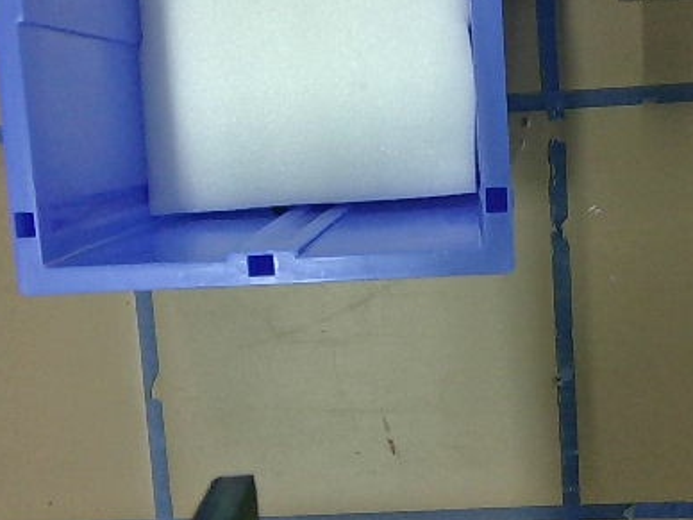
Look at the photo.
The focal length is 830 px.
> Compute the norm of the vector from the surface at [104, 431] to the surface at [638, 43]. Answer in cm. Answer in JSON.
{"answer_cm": 38}
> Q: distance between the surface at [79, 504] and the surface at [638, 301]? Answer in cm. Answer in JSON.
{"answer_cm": 35}
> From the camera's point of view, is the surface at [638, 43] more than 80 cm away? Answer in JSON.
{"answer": false}
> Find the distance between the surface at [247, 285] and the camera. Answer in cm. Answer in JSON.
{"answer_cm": 34}
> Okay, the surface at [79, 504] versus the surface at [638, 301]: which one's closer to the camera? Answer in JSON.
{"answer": "surface at [638, 301]"}
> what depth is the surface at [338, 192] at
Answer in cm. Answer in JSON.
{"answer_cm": 43}
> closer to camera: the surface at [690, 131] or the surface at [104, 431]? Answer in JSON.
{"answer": "surface at [690, 131]"}
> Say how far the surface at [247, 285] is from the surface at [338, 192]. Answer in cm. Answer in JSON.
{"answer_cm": 11}
